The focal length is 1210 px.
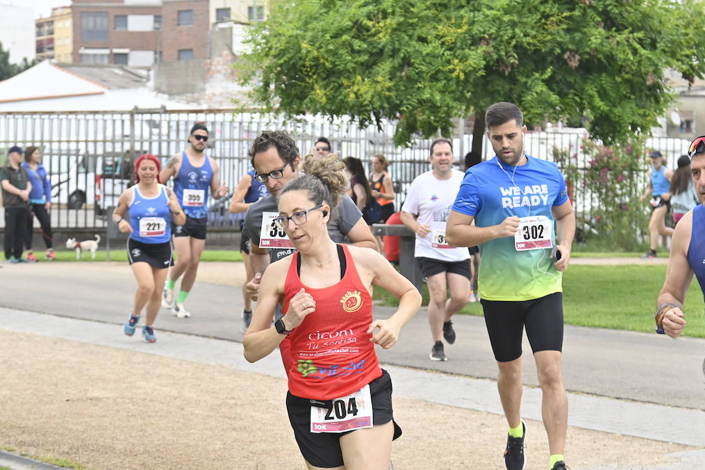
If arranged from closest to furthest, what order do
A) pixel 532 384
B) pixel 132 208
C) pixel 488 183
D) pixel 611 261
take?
1. pixel 488 183
2. pixel 532 384
3. pixel 132 208
4. pixel 611 261

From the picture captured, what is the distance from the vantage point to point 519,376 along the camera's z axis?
697 centimetres

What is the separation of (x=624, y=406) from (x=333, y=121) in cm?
853

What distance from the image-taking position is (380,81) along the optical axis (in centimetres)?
1459

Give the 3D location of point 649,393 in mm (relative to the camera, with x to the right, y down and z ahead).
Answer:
(2369, 1265, 9632)

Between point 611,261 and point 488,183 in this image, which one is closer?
point 488,183

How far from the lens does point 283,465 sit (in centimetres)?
719

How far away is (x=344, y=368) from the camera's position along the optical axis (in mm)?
4739

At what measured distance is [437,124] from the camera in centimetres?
1514

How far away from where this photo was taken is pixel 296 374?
190 inches

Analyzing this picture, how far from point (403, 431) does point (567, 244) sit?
194cm

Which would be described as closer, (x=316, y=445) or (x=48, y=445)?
(x=316, y=445)

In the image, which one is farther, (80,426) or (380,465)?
(80,426)

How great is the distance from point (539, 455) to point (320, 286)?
323 centimetres

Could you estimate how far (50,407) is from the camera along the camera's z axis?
898cm

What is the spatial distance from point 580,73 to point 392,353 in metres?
5.18

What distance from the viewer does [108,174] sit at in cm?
2615

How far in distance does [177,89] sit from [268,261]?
5002 centimetres

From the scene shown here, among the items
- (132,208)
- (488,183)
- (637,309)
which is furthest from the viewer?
(637,309)

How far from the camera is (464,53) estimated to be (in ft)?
47.5

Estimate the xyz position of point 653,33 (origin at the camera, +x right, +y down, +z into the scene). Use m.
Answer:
(3.75, -2.52, 15.13)

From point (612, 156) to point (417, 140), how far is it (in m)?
4.14

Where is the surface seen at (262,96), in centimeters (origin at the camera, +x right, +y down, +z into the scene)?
(-121, -186, 1642)
